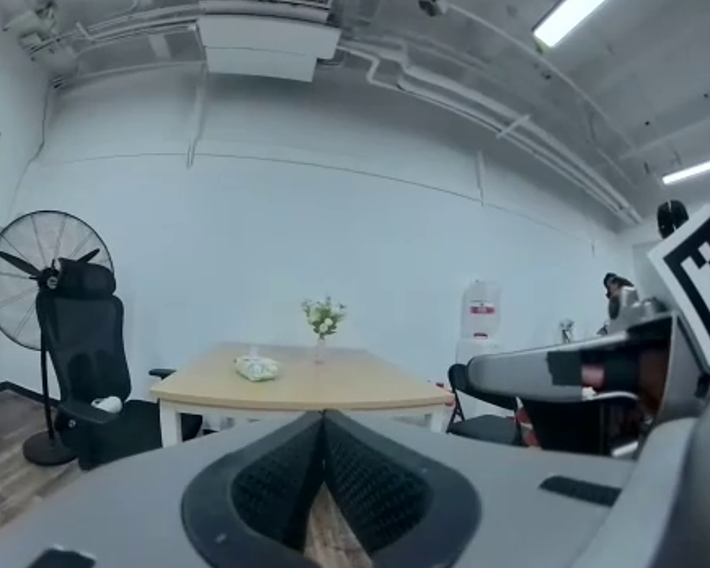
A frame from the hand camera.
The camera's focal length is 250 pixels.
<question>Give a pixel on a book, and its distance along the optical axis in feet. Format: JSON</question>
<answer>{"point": null, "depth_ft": null}</answer>
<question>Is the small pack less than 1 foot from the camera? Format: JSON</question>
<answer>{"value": false}</answer>
